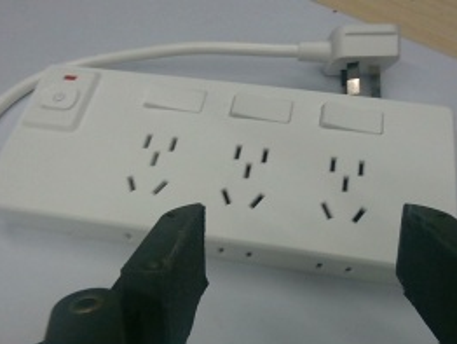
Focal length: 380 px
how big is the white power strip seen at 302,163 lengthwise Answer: Roughly 210 millimetres.
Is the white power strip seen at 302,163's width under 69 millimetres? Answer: No.
